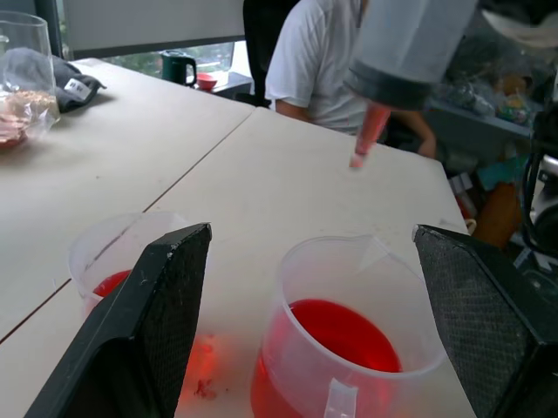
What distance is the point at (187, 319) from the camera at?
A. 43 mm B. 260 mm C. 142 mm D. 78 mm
D. 78 mm

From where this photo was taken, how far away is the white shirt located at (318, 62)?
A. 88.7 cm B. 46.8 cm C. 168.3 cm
A. 88.7 cm

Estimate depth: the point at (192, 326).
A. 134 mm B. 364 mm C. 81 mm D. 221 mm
C. 81 mm

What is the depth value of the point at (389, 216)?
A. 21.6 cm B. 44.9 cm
B. 44.9 cm

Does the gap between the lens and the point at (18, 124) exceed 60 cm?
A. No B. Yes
A. No

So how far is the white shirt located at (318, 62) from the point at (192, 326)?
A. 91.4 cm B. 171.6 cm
A. 91.4 cm

